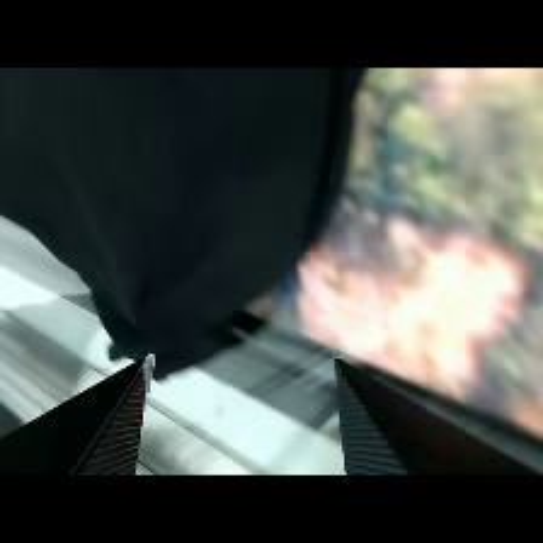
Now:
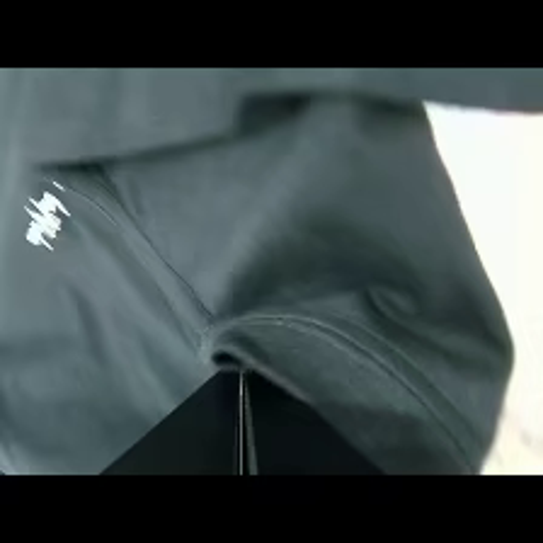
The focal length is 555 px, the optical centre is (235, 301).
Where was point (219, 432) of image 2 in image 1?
on the gripper
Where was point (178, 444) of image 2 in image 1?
on the gripper
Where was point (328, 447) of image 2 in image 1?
on the gripper
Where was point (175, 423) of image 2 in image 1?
on the gripper
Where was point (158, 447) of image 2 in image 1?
on the gripper
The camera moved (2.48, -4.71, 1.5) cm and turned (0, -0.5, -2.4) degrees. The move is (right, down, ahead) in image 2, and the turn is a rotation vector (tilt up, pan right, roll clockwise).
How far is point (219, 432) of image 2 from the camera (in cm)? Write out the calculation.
Match in image 1: it moves with the camera, so can't triangulate
Depth ~ 13.8 cm
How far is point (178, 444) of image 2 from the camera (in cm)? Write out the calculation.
Match in image 1: it moves with the camera, so can't triangulate
Depth ~ 13.1 cm
